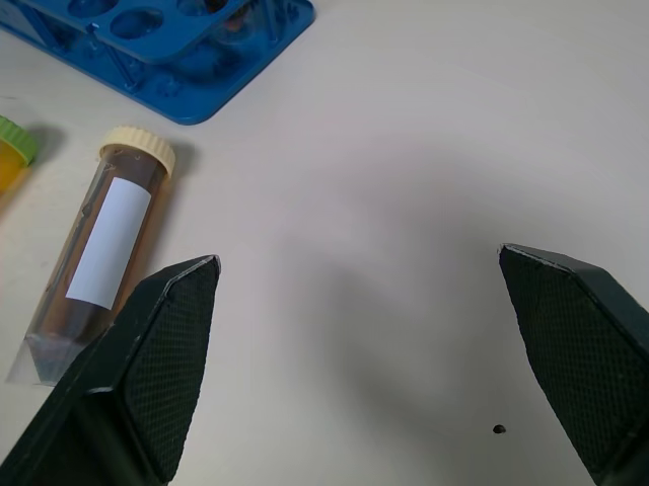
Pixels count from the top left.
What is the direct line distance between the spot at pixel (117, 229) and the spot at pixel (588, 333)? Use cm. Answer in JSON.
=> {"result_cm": 16.6}
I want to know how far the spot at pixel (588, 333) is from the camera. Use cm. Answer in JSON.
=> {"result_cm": 6.8}
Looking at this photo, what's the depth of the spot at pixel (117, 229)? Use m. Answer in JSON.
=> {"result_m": 0.167}
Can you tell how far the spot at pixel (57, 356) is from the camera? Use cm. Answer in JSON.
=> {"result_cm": 14.7}
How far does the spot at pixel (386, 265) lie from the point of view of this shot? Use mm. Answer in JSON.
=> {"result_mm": 174}
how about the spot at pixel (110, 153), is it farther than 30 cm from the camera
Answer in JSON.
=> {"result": false}
